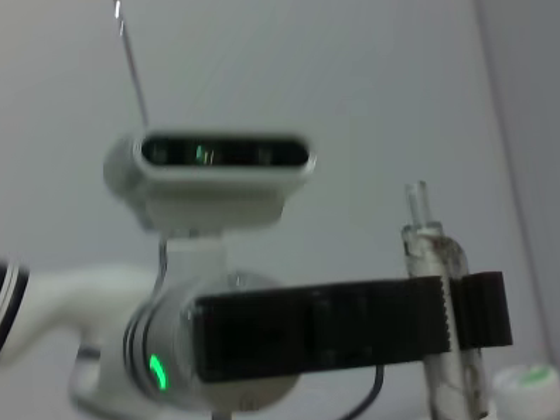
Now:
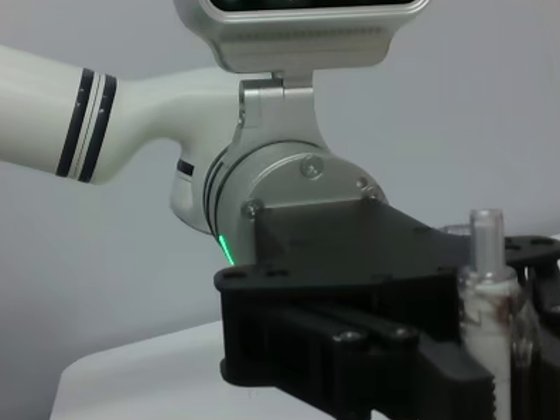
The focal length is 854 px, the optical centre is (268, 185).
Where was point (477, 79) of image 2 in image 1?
[368, 264]
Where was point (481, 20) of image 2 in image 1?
[369, 210]
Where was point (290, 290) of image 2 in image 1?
moved
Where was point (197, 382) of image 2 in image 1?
out of view
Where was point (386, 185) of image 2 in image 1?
hidden
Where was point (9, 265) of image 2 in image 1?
out of view
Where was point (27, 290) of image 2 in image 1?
out of view
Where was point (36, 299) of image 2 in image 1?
out of view
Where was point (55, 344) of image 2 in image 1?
out of view
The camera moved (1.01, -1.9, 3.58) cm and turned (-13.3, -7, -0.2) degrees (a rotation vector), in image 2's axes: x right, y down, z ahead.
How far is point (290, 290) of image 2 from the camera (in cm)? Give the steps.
Match in image 1: it moved, so can't triangulate
Depth by eye: about 21.6 cm
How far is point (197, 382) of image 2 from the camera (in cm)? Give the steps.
Match in image 1: out of view, so can't triangulate
Depth by eye: about 71.8 cm
